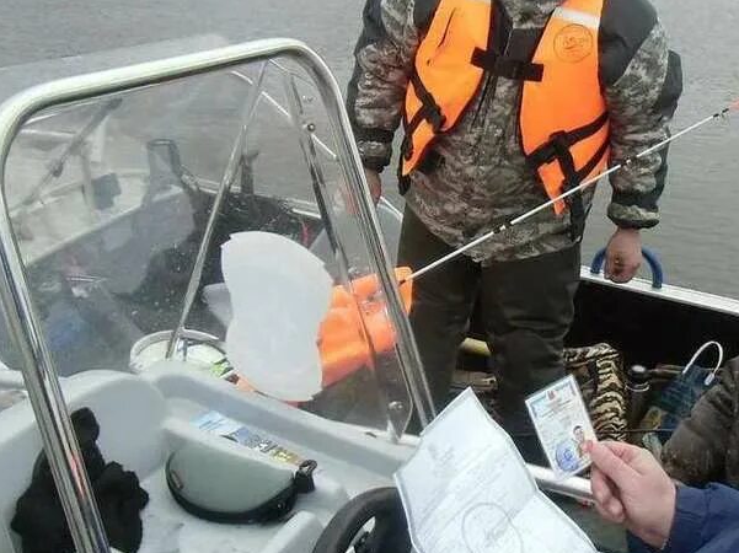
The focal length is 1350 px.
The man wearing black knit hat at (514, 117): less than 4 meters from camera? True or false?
True
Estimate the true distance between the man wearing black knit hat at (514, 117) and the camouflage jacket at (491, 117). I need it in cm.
Around 5.0 centimeters
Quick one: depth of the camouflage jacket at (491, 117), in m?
Around 2.778 meters
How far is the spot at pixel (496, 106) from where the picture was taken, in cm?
Around 276.6 centimeters
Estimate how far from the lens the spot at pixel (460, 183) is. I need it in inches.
Around 111.3 inches
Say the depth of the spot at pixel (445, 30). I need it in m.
Around 2.760 meters
